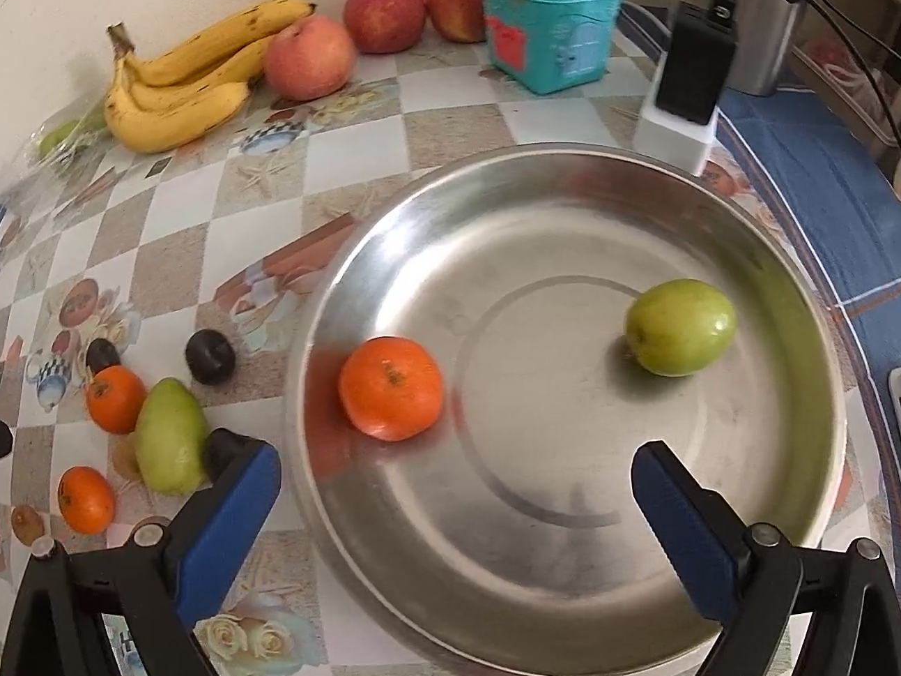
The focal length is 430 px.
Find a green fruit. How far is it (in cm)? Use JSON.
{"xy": [681, 324], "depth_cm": 14.6}
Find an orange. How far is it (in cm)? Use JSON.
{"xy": [391, 384], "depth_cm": 14.9}
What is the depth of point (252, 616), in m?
0.138
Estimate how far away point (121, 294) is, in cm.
22.5
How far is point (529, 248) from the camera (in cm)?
20.6
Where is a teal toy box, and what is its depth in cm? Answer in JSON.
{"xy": [550, 12], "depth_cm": 20.6}
